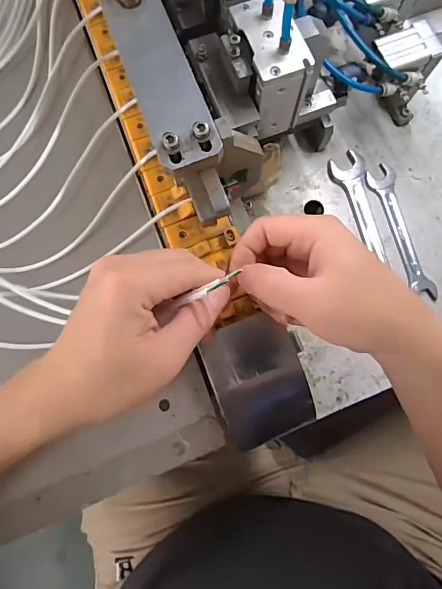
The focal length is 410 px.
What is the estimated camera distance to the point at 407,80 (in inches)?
14.26

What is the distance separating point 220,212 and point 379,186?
10.09 inches

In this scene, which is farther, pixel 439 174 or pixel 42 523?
pixel 439 174

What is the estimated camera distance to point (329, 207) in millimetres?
454

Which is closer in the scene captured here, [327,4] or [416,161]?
[327,4]

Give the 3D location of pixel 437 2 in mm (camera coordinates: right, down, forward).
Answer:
(291, -392, 481)

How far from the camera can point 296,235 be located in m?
0.239

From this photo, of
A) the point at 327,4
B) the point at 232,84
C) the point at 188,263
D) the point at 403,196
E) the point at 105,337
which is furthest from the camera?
the point at 403,196

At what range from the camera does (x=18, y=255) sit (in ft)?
1.071

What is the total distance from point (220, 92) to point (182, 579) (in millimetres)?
477

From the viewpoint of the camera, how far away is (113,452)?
1.032 ft

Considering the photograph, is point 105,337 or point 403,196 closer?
point 105,337

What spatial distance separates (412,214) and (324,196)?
0.326ft

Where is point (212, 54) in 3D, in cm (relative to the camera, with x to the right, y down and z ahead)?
(-0.7, -19.8, 30.7)

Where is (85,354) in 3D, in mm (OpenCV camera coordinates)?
(-69, 28, 219)

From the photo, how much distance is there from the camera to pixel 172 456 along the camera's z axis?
0.309 meters

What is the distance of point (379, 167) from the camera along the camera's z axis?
1.483ft

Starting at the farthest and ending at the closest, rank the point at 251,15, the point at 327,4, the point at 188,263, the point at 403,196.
the point at 403,196, the point at 327,4, the point at 251,15, the point at 188,263

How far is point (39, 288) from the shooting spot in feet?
1.051

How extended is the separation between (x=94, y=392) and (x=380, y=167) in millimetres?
392

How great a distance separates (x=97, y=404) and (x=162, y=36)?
0.233m

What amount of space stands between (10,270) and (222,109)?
208 mm

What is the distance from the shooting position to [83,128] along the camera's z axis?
0.358 m
